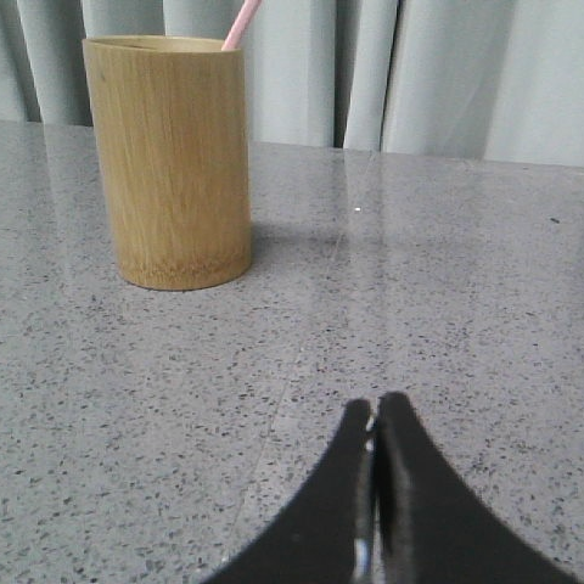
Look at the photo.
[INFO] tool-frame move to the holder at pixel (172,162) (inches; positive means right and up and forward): -4.2, 0.7, 8.2
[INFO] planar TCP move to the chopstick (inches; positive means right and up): -2.9, 3.4
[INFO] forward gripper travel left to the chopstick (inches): 9.5
